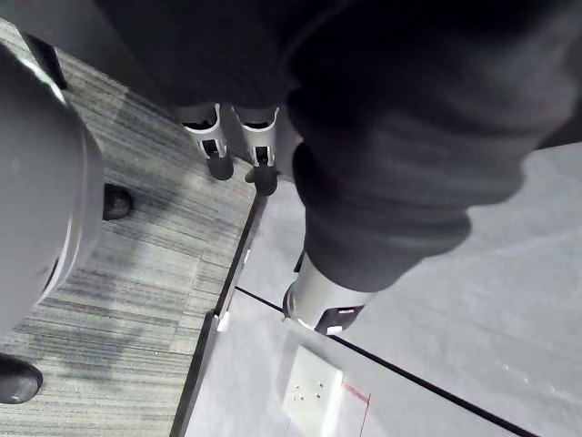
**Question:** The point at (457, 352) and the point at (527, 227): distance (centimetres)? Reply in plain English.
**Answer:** A straight line from the point at (457, 352) to the point at (527, 227) would be 11.4cm long.

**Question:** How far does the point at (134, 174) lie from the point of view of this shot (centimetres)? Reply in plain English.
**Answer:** In this image, the depth of the point at (134, 174) is roughly 53.7cm.

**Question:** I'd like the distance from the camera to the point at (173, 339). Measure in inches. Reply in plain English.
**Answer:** The z-distance from the camera to the point at (173, 339) is 23.5in.

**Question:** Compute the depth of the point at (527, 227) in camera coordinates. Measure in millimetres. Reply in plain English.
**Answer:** From the lens, the point at (527, 227) is about 213mm away.

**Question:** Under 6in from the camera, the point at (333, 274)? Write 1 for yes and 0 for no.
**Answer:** 1

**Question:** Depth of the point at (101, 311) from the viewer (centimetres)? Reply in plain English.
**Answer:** Along the camera's viewing axis, the point at (101, 311) is 52.0cm out.

